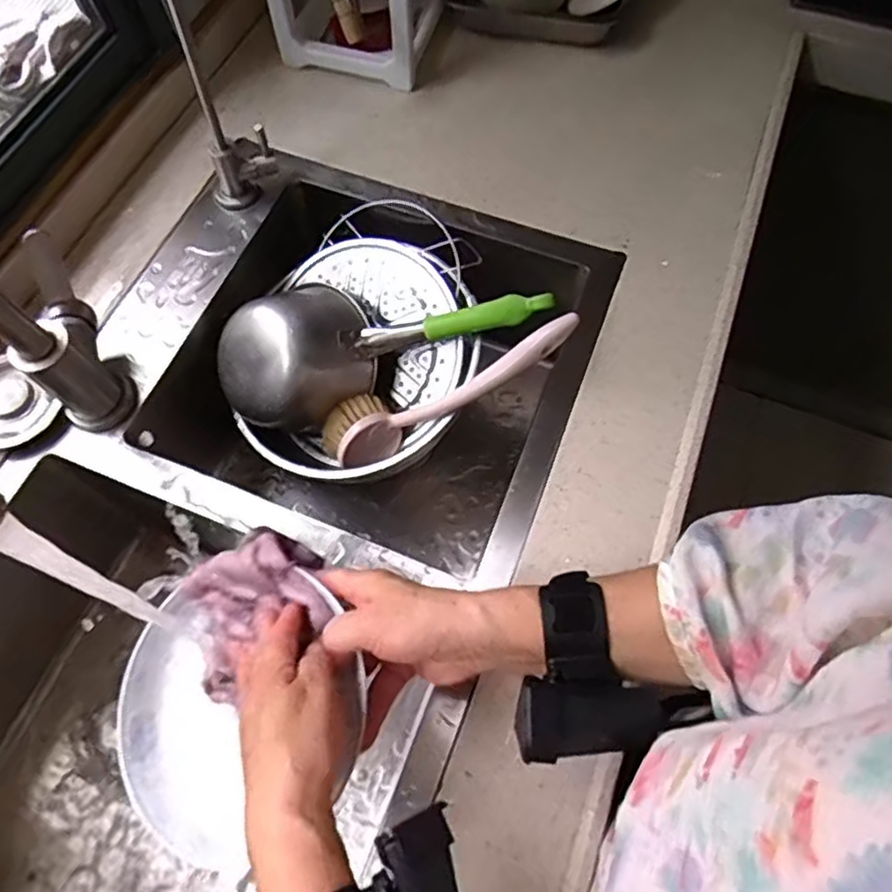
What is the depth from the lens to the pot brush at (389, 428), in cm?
57.5
